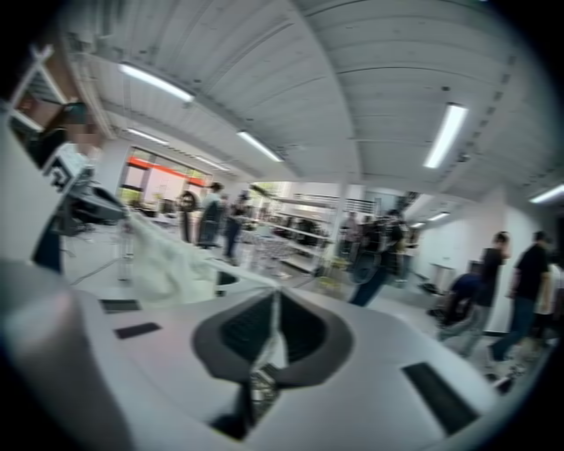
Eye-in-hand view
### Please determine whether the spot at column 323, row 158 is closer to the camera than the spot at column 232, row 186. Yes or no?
yes

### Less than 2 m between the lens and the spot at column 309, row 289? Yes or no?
no

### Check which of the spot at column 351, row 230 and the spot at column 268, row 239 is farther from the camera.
the spot at column 351, row 230

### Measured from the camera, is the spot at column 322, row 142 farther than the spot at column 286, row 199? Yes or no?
no

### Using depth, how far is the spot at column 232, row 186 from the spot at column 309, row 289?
4.72 m

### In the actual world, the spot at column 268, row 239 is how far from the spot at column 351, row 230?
2.91 m

